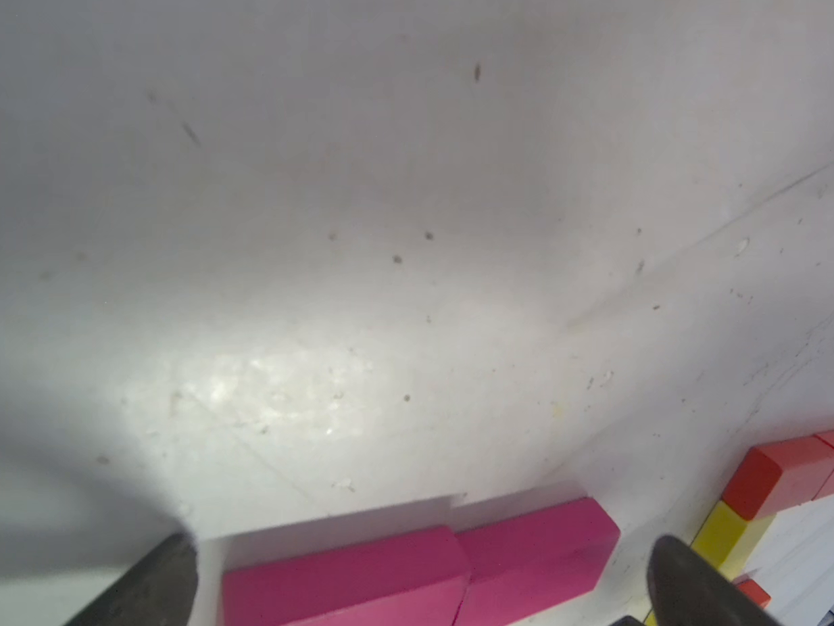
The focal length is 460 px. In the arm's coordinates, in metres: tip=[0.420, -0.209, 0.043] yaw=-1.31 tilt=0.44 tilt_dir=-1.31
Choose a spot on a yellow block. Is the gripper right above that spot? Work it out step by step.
Yellow block: at (728, 536)
Spot straight below the gripper: (390, 482)
Gap right in the image ≈ 0.164 m
Gap up in the image ≈ -0.103 m
Image right, in the arm's axes = (cos(yaw), sin(yaw)) = (cos(-1.31), sin(-1.31)) = (0.258, -0.966)
Image up, in the arm's axes = (-sin(yaw), cos(yaw)) = (0.966, 0.258)
Move = gap right * image right + gap up * image up = 0.164 * (0.258, -0.966) + (-0.103) * (0.966, 0.258) = (-0.057, -0.185) m
Goal = tip + move = (0.420, -0.209) + (-0.057, -0.185) = (0.363, -0.394) m
Distance to move = sqrt((-0.057)^2 + (-0.185)^2) = 0.194 m
Lined up (within 0.02 m)? 0.194 >= 0.02, so no
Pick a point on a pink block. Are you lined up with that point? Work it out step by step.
Pink block: at (327, 615)
Spot straight below the gripper: (390, 482)
Gap right in the image ≈ -0.021 m
Gap up in the image ≈ -0.016 m
Image right, in the arm's axes = (cos(yaw), sin(yaw)) = (cos(-1.31), sin(-1.31)) = (0.258, -0.966)
Image up, in the arm's axes = (-sin(yaw), cos(yaw)) = (0.966, 0.258)
Move = gap right * image right + gap up * image up = -0.021 * (0.258, -0.966) + (-0.016) * (0.966, 0.258) = (-0.021, 0.016) m
Goal = tip + move = (0.420, -0.209) + (-0.021, 0.016) = (0.399, -0.193) m
Distance to move = sqrt((-0.021)^2 + 0.016^2) = 0.026 m
Lined up (within 0.02 m)? 0.026 >= 0.02, so no
